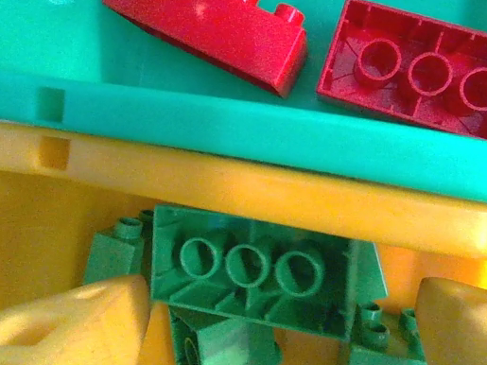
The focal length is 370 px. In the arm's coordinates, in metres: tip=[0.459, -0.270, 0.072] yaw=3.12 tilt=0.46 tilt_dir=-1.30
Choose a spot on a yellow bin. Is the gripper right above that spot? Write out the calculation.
Yellow bin: at (257, 187)
Going straight down, the gripper lands at: (283, 290)
Error right in the picture ≈ -0.001 m
Error up in the picture ≈ 0.030 m
Picture right, in the arm's axes = (cos(yaw), sin(yaw)) = (cos(3.12), sin(3.12)) = (-1.000, 0.022)
Picture up, in the arm's axes = (-sin(yaw), cos(yaw)) = (-0.022, -1.000)
Move = error right × picture right + error up × picture up = -0.001 × (-1.000, 0.022) + 0.030 × (-0.022, -1.000) = (0.000, -0.030) m
Goal = tip + move = (0.459, -0.270) + (0.000, -0.030) = (0.459, -0.300) m
Distance to move = √(0.000² + (-0.030)²) = 0.030 m
Lined up (within 0.02 m)? 0.030 ≥ 0.02, so no
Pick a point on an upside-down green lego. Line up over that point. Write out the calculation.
Upside-down green lego: at (257, 272)
Going straight down, the gripper lands at: (283, 290)
Error right in the picture ≈ -0.008 m
Error up in the picture ≈ 0.003 m
Picture right, in the arm's axes = (cos(yaw), sin(yaw)) = (cos(3.12), sin(3.12)) = (-1.000, 0.022)
Picture up, in the arm's axes = (-sin(yaw), cos(yaw)) = (-0.022, -1.000)
Move = error right × picture right + error up × picture up = -0.008 × (-1.000, 0.022) + 0.003 × (-0.022, -1.000) = (0.008, -0.003) m
Goal = tip + move = (0.459, -0.270) + (0.008, -0.003) = (0.467, -0.273) m
Distance to move = √(0.008² + (-0.003)²) = 0.009 m
Lined up to begin with (within 0.02 m)? 0.009 < 0.02, so yes
